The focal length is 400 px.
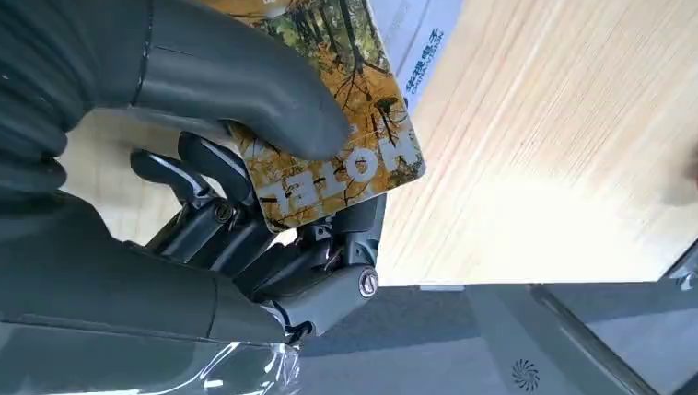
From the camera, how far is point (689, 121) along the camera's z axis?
308 millimetres

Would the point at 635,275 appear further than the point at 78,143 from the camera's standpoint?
Yes

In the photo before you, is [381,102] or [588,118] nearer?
[381,102]

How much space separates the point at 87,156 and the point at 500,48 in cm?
18.3

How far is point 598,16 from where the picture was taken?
19.9 cm

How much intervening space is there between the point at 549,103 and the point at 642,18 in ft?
0.214

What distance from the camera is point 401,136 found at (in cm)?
11.9

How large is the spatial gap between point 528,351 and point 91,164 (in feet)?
4.547

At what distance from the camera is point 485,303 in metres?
1.465

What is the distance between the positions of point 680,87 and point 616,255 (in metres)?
0.188

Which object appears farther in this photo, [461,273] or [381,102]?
[461,273]

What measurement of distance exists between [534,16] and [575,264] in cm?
27.2

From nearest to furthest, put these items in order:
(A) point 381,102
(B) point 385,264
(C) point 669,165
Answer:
1. (A) point 381,102
2. (B) point 385,264
3. (C) point 669,165

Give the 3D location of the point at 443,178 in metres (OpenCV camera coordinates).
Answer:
(0.051, -0.010, 0.217)

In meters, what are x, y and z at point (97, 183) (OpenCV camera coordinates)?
(-0.105, -0.006, 0.163)

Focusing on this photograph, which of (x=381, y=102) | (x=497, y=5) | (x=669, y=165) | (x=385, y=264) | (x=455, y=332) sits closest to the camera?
(x=381, y=102)

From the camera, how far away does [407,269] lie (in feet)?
0.834

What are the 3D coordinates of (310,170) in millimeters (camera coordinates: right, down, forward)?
(-12, -8, 122)

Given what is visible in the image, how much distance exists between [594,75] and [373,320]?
1.488 metres

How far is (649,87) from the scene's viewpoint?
0.256 metres

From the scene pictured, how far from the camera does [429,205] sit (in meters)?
0.226

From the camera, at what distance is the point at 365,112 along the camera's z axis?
11.8 centimetres

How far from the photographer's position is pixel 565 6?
0.613ft
